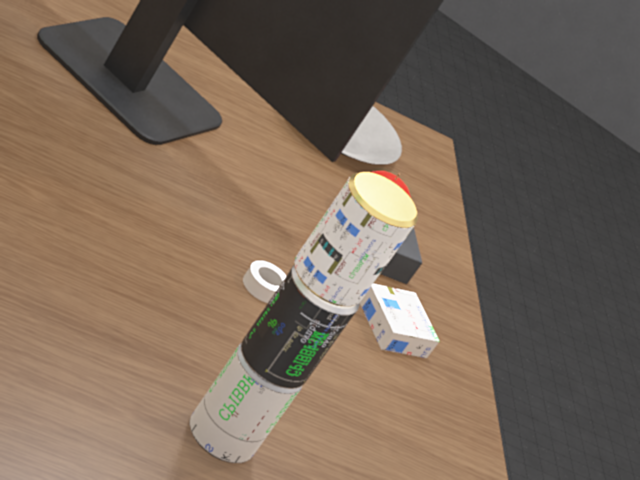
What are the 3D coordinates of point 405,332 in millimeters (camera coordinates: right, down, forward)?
(99, 108, 2084)

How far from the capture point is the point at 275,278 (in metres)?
2.062

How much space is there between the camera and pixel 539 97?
16.860 ft

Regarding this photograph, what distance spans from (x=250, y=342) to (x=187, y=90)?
25.75 inches

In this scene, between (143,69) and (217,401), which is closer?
(217,401)

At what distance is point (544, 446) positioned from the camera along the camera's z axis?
3722mm

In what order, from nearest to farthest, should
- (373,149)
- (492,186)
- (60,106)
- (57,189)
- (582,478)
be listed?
(57,189) → (60,106) → (373,149) → (582,478) → (492,186)

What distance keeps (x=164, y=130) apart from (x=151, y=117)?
0.025 metres

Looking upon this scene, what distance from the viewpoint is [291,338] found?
1688mm

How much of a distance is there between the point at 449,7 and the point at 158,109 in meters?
3.111

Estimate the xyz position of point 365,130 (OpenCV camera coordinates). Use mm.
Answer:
(63, -152, 2485)

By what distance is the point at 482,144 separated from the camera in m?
4.694

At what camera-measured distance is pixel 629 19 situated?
5076 millimetres

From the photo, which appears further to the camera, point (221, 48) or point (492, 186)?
point (492, 186)

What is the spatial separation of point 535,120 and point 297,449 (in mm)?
3249

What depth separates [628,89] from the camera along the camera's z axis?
515.3 centimetres

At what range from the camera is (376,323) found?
2.103m
